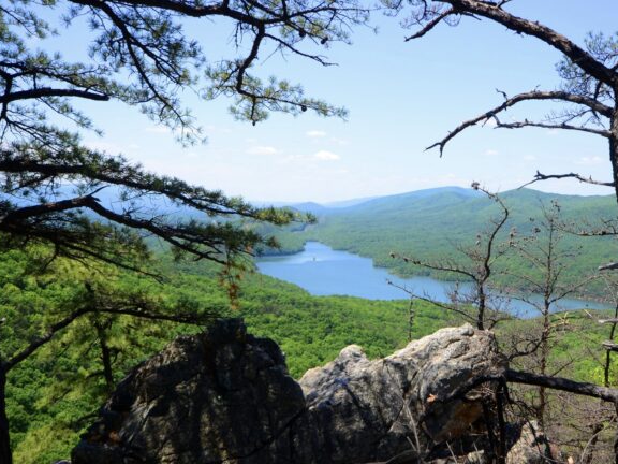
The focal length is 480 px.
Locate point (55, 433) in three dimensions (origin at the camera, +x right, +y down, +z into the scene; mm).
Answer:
(-3982, 3160, 7635)

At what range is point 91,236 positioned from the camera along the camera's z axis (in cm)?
459

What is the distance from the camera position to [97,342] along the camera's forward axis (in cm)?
814

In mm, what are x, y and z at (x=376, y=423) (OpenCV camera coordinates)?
(755, 2154, 5401)

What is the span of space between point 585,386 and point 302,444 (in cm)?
330

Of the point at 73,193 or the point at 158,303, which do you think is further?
the point at 158,303

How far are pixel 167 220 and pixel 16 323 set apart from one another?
1664 cm

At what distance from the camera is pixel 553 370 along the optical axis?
39.3ft

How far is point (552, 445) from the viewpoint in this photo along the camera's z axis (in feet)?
14.1

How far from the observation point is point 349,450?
17.1 feet

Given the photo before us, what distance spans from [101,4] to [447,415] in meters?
5.23

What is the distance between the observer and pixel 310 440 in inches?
202

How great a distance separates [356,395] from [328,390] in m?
0.33

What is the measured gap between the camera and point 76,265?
6.28 meters

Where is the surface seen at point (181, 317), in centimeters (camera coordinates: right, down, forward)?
(-132, 89, 503)

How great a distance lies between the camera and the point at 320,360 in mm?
23836

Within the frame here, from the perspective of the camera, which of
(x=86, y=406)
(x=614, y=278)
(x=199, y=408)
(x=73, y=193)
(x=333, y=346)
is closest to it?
(x=73, y=193)

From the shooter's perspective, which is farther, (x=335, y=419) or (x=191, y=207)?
(x=335, y=419)

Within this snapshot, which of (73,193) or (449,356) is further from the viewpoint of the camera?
(449,356)

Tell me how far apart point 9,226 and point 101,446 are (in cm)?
219

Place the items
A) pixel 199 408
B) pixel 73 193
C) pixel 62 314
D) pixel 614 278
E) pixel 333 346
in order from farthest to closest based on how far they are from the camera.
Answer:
pixel 333 346
pixel 614 278
pixel 62 314
pixel 199 408
pixel 73 193

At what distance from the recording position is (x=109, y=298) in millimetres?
5364

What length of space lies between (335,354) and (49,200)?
22.8 meters
